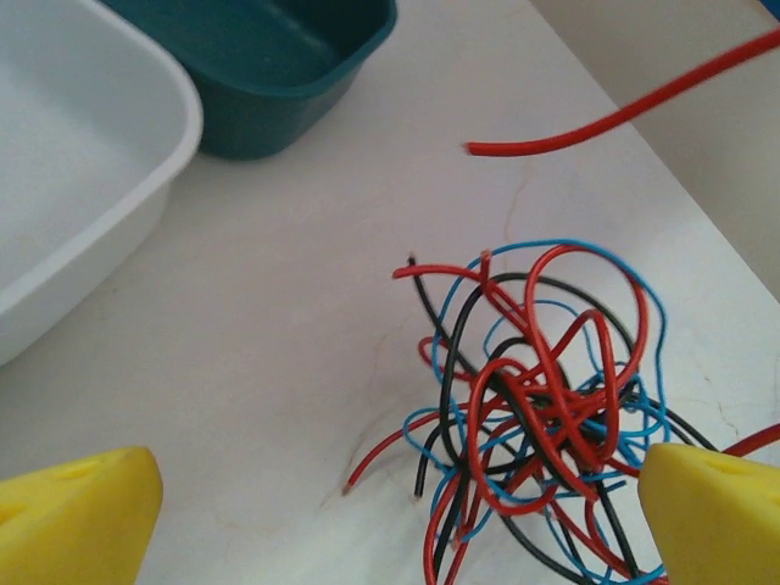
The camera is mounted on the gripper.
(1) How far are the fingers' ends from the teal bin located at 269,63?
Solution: Approx. 29.3 centimetres
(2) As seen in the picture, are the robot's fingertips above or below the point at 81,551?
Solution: Above
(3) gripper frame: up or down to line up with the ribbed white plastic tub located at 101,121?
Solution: Up
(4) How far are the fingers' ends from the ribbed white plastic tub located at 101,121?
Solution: Approx. 22.7 centimetres
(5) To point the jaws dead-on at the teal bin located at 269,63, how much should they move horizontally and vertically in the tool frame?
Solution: Left by 8.2 centimetres, then up by 7.1 centimetres
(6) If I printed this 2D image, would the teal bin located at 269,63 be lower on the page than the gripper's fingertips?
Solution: No
